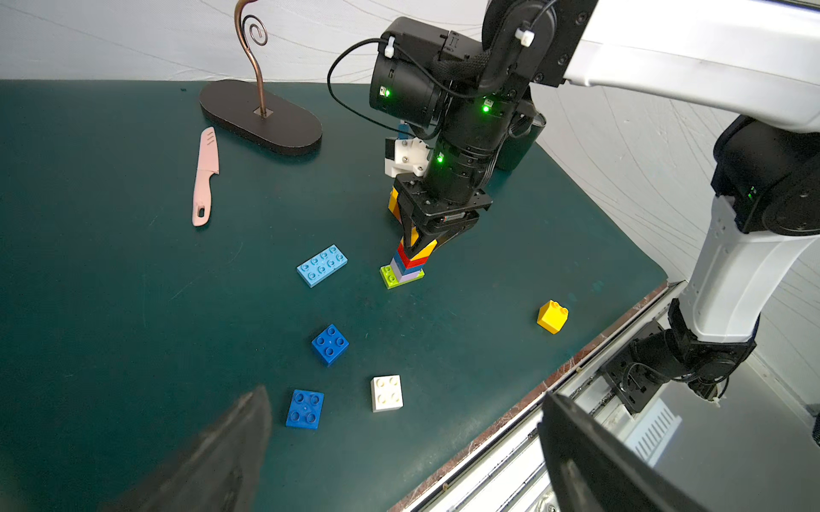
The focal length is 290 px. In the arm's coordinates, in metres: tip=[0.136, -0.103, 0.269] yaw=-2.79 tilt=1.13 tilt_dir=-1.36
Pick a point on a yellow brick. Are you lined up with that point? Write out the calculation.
Yellow brick: pixel (553, 313)
Spot straight below the gripper: (334, 455)
Error right in the image ≈ 0.310 m
Error up in the image ≈ 0.174 m
Image right, in the arm's axes = (cos(yaw), sin(yaw)) = (cos(-2.79), sin(-2.79)) = (-0.939, -0.344)
Image up, in the arm's axes = (-sin(yaw), cos(yaw)) = (0.344, -0.939)
Move = error right × image right + error up × image up = 0.310 × (-0.939, -0.344) + 0.174 × (0.344, -0.939) = (-0.231, -0.270) m
Goal = tip + move = (0.136, -0.103) + (-0.231, -0.270) = (-0.095, -0.373) m
Distance to move = √((-0.231)² + (-0.270)²) = 0.355 m
Lined up (within 0.02 m)? 0.355 ≥ 0.02, so no
